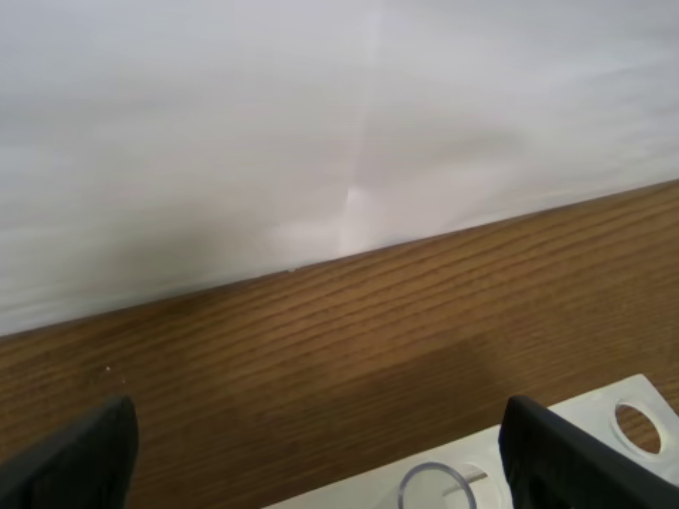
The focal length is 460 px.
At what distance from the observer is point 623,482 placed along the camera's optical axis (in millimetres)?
64

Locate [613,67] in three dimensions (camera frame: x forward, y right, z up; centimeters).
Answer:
(26.5, 15.5, 10.6)

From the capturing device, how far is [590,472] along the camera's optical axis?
6.8cm

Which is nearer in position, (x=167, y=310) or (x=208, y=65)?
(x=208, y=65)

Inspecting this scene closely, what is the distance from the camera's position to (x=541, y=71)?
0.813 feet

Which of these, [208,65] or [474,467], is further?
[474,467]

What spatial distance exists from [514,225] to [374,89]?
172 millimetres

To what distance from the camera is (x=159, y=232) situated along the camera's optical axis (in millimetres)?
238

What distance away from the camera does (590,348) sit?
0.913 feet

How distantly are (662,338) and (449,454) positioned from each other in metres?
0.16

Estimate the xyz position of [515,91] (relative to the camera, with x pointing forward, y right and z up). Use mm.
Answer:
(252, 95, 89)

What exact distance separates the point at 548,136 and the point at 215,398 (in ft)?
0.83

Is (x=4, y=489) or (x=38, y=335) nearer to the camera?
(x=4, y=489)

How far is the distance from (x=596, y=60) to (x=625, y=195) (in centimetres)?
15.5

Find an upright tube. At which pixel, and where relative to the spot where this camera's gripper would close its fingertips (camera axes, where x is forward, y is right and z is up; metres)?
[439, 485], offset (0.122, 0.052, -0.074)

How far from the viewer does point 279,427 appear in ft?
0.76

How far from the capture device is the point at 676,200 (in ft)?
1.22

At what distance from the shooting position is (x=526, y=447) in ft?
0.28
